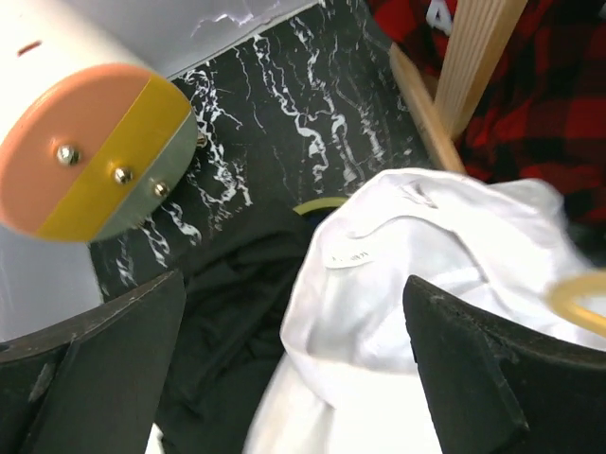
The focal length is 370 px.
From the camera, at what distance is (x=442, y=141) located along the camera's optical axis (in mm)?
417

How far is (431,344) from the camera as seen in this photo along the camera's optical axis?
0.373 feet

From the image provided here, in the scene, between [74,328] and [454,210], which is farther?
[454,210]

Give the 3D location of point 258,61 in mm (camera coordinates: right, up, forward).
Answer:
(-54, 244, 538)

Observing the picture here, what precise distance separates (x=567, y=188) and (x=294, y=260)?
0.965ft

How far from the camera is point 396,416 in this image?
9.97 inches

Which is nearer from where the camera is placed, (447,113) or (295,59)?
(447,113)

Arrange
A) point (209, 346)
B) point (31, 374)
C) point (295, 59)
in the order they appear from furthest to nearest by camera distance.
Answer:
point (295, 59) > point (209, 346) > point (31, 374)

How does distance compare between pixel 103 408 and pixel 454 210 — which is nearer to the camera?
pixel 103 408

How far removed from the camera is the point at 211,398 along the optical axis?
1.071 feet

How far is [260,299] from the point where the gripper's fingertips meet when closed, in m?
0.18

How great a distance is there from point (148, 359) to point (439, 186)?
0.26 meters

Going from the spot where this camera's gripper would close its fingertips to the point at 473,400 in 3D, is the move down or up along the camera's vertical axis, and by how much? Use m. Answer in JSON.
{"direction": "down", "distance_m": 0.021}

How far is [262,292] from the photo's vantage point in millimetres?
319

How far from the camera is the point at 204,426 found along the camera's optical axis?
324 mm

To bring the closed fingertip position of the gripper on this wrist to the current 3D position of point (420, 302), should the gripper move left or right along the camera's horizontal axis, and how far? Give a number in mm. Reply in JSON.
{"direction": "right", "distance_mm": 43}

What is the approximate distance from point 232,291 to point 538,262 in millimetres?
260

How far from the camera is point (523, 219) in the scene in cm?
29.3

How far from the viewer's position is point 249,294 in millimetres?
327

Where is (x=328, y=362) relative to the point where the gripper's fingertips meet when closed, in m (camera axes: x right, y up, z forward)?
(0.023, -0.068, 0.093)

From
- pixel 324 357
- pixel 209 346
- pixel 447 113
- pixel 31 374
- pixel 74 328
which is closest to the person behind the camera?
pixel 31 374

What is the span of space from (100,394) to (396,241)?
24.6 centimetres

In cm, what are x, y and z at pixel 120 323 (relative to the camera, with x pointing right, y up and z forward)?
(-4.5, -2.4, 9.4)

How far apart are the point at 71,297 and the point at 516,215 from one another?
1.925 ft

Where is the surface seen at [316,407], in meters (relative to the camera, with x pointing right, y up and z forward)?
(0.014, -0.123, 0.256)

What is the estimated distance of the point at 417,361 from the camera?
0.421 feet

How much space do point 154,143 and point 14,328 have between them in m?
0.30
